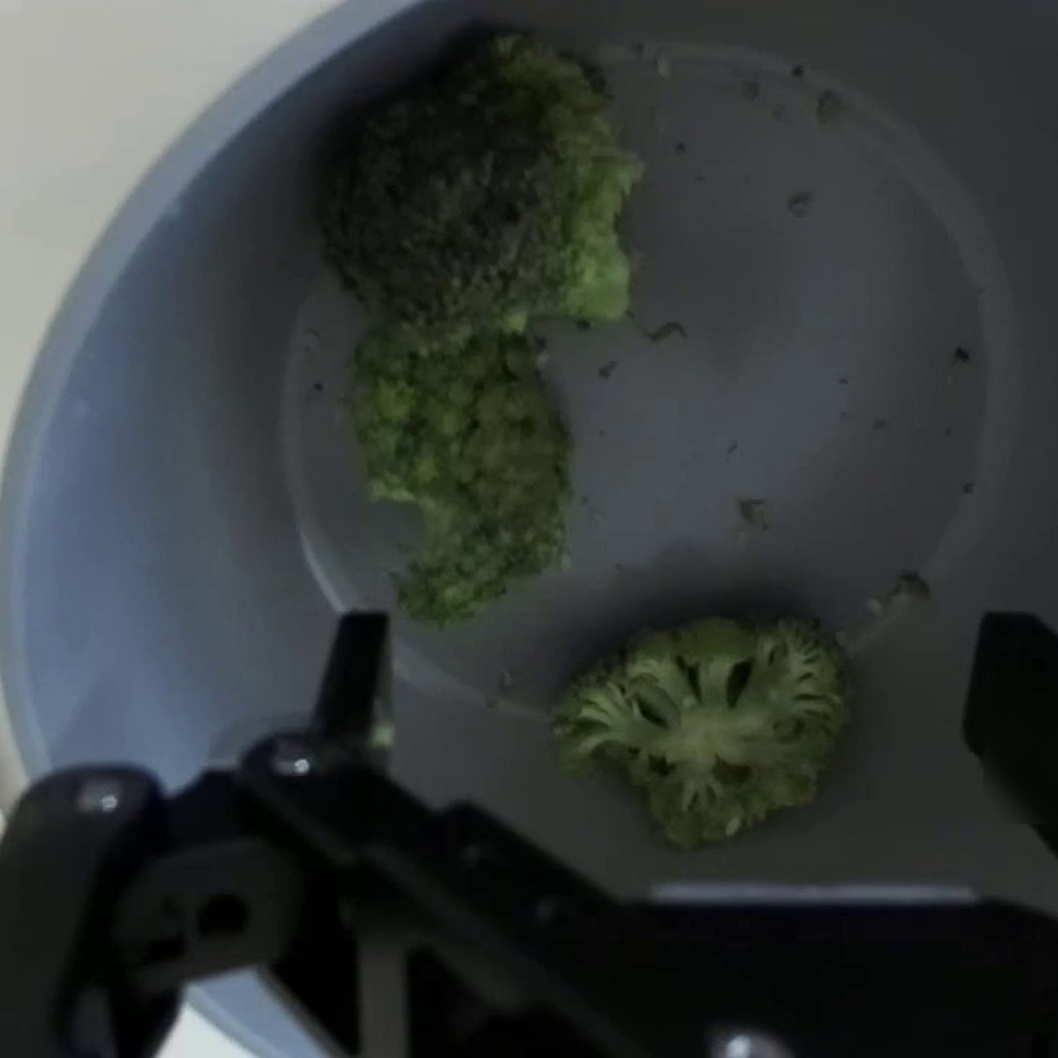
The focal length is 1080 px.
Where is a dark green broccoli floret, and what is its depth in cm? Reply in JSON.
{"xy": [706, 714], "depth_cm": 24.4}
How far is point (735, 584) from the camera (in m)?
0.262
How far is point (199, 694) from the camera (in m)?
0.203
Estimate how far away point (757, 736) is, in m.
0.245
